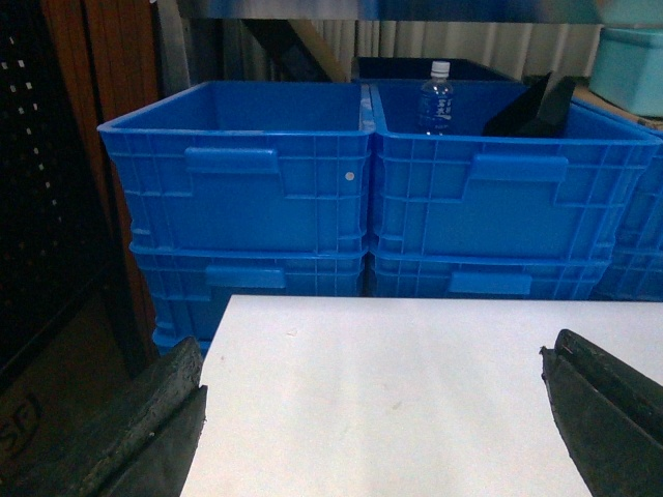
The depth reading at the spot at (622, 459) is 8 cm.
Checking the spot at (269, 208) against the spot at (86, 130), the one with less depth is the spot at (269, 208).
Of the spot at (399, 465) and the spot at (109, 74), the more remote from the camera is the spot at (109, 74).
